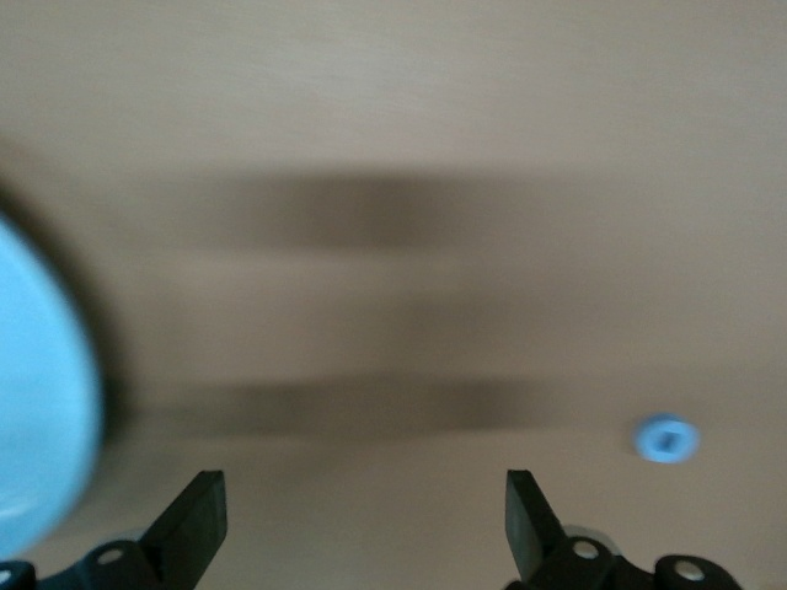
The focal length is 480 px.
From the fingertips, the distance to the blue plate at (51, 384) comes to 138 millimetres.
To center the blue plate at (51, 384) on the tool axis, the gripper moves 132 millimetres to the left and 25 millimetres up.
